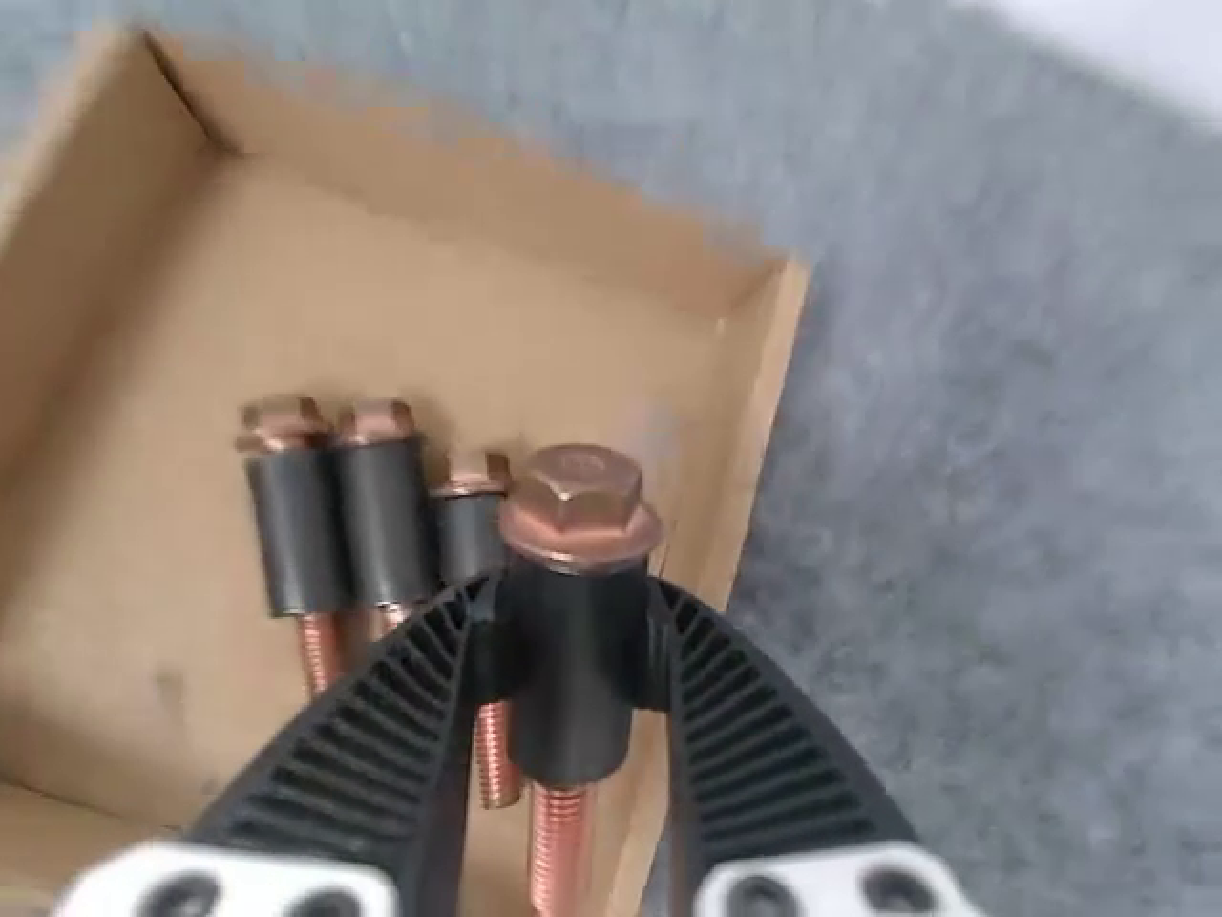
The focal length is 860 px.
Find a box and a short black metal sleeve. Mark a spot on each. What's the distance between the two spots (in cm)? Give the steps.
Box: pixel (231, 230), depth ~ 21.4 cm
Short black metal sleeve: pixel (294, 495), depth ~ 18.2 cm
Offset across the image ~ 7.0 cm
Depth offset = 21.4 - 18.2 = 3.2 cm
Straight-line distance = sqrt(offset across the image**2 + depth offset**2) = sqrt(7.0**2 + 3.2**2) = 7.7 cm
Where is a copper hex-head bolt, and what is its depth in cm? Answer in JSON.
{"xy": [281, 421], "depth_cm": 18.4}
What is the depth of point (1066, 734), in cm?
21.1
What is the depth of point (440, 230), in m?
0.219
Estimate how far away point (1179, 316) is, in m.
0.249
